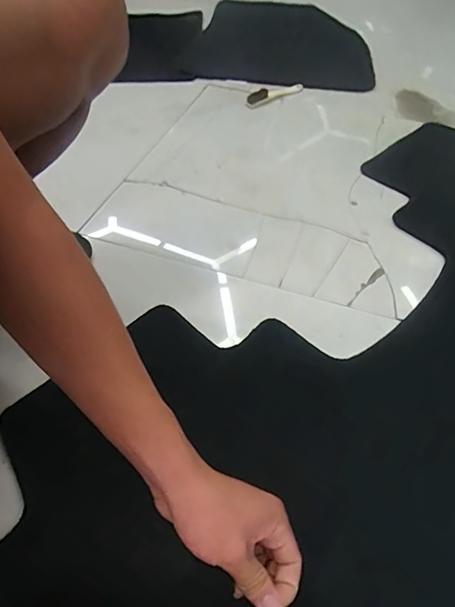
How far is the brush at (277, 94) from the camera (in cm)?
111.3
